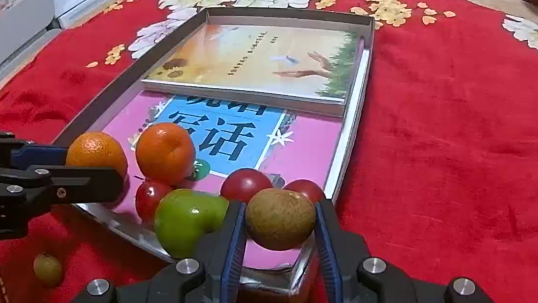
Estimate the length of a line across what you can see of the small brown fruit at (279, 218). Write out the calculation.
True span ≈ 2.4 cm
Edge pixels: (274, 250), (284, 190)
Span in the image = sqrt((284 - 274)^2 + (250 - 190)^2) = 61 px
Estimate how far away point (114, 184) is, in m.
0.140
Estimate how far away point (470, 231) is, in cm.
15.2
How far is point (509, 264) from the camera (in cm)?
12.8
